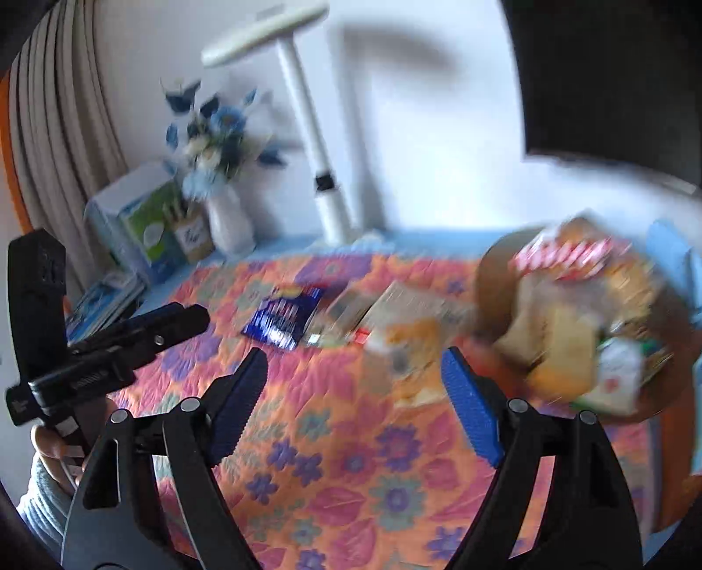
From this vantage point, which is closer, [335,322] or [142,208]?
[335,322]

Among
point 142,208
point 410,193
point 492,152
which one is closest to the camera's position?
point 492,152

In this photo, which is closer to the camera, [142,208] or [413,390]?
[413,390]

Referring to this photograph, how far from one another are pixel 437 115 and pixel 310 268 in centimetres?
31.5

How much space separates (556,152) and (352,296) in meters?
0.322

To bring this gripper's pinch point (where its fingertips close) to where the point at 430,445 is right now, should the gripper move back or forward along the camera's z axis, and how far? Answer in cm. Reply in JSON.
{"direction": "forward", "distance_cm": 6.0}

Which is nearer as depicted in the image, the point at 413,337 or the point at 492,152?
the point at 413,337

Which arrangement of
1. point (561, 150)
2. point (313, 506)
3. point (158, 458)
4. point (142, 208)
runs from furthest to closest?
point (142, 208) > point (561, 150) > point (158, 458) > point (313, 506)

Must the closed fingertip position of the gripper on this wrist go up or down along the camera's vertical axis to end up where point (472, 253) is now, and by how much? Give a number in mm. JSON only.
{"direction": "up", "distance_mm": 82}

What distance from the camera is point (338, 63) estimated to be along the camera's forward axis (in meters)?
0.331

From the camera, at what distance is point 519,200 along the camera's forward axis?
0.385 meters

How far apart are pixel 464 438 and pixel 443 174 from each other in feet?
1.272

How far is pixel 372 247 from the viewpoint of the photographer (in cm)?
41.1

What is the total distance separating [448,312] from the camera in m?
0.269

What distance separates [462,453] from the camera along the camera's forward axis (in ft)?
0.575

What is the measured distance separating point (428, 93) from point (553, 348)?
38.0 centimetres

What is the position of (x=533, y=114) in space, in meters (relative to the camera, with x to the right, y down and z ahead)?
(0.218, -0.202, 0.221)

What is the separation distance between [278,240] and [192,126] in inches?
13.14

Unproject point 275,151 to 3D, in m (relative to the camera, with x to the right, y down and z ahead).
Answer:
(-0.143, -0.254, 0.463)

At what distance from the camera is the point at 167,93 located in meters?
0.318

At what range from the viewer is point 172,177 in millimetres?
547

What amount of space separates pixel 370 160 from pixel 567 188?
1.163 ft

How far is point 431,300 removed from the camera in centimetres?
29.1

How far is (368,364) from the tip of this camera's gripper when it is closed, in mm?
154

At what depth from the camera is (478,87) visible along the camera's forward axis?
0.292m

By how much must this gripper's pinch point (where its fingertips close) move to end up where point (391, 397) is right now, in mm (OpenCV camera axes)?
(37, 71, 108)

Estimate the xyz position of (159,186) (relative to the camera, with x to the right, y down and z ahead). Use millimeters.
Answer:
(-472, -240, 519)
